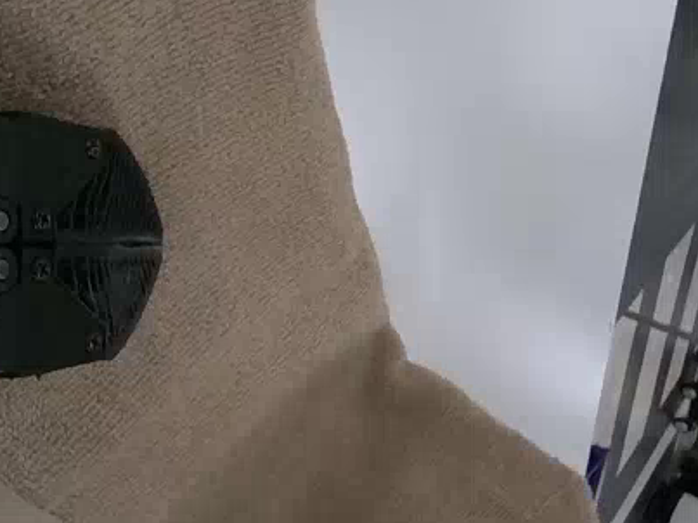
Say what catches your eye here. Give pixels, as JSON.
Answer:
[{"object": "towel", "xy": [236, 179]}]

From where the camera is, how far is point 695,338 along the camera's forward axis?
3.30 meters

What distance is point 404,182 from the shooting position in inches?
13.07

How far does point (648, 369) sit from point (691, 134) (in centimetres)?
203.7

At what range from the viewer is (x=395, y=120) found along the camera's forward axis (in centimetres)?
30.9

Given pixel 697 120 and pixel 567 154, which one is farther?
pixel 697 120

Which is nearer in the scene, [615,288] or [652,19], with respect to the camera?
[652,19]

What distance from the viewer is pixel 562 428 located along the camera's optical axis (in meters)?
0.70

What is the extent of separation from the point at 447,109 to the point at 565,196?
0.19 m

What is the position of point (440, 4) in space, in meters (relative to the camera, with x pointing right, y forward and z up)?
(0.042, 0.305, 0.118)

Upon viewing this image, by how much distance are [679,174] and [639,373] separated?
5.431ft

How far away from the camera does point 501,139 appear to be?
39.2 centimetres

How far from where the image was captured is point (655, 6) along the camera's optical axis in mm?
496

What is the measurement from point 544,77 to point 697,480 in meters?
9.45

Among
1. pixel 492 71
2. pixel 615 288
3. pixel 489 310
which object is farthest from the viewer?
pixel 615 288

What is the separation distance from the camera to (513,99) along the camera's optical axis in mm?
386

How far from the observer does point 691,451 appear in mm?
8262

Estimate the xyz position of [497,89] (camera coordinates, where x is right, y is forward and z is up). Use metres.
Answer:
(0.082, 0.369, 0.095)
